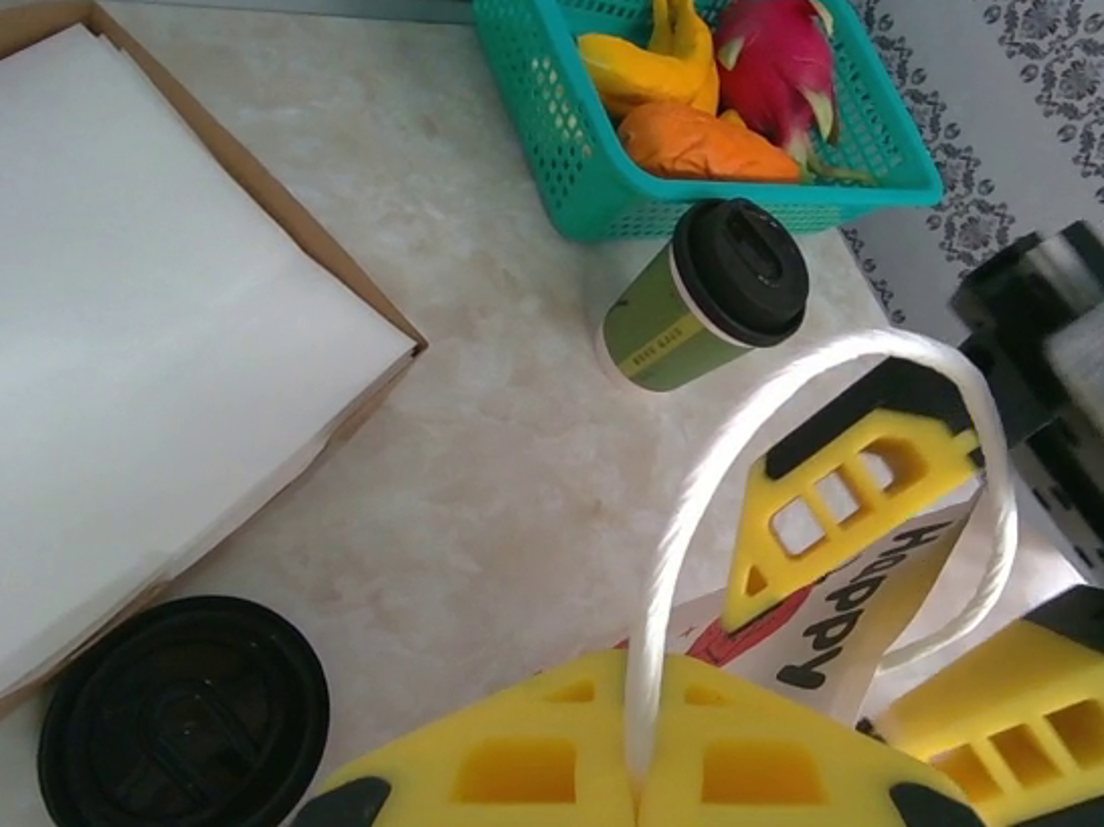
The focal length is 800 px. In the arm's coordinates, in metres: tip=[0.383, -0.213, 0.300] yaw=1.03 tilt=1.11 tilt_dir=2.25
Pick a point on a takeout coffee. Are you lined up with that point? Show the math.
Takeout coffee: at (702, 298)
Where the gripper would land if lowered vertically: (217, 816)
Offset right in the picture ≈ 0.155 m
Offset up in the picture ≈ 0.241 m
Picture right, in the arm's axes = (cos(yaw), sin(yaw)) = (cos(1.03), sin(1.03)) = (0.515, 0.857)
Picture up, in the arm's axes = (-sin(yaw), cos(yaw)) = (-0.857, 0.515)
Move = offset right × picture right + offset up × picture up = 0.155 × (0.515, 0.857) + 0.241 × (-0.857, 0.515) = (-0.127, 0.257) m
Target = tip + move = (0.383, -0.213) + (-0.127, 0.257) = (0.256, 0.044) m
Length of the move = √((-0.127)² + 0.257²) = 0.287 m
Lined up (within 0.02 m)? 0.287 ≥ 0.02, so no
